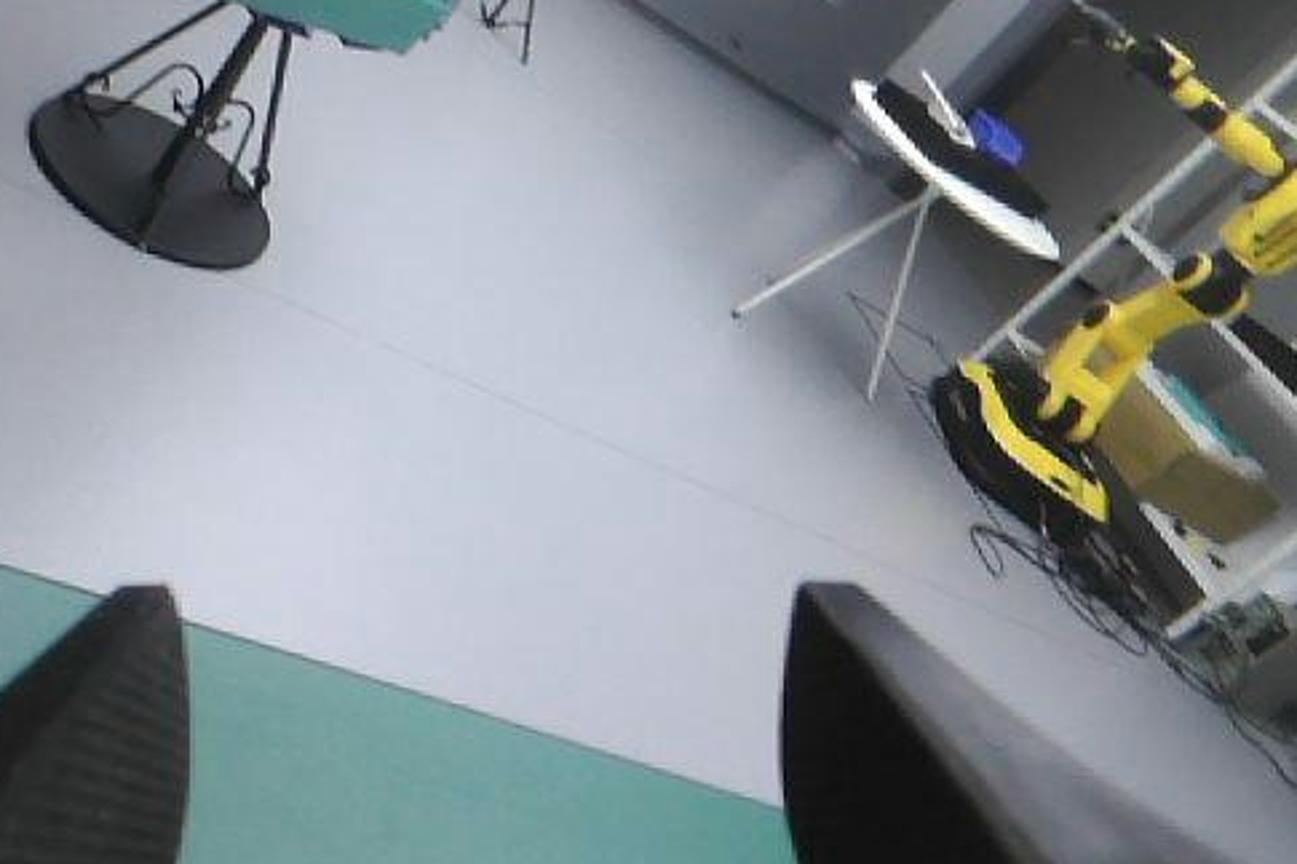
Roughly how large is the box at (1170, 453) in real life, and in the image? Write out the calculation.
Actual size: about 57.5 cm
Opposite edges: (1116, 405), (1254, 528)
Size in pixels = sqrt((1254 - 1116)^2 + (528 - 405)^2) = 185 px
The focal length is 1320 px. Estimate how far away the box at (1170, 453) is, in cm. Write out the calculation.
Distance = focal length * actual size / size in pixels = 1320 * 57.5 / 185 = 410.3 cm
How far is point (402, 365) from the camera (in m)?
2.676
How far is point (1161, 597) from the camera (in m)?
4.154
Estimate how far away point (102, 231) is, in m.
2.428
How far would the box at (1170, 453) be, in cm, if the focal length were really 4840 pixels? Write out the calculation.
Distance = focal length * actual size / size in pixels = 4840 * 57.5 / 185 = 1504.3 cm
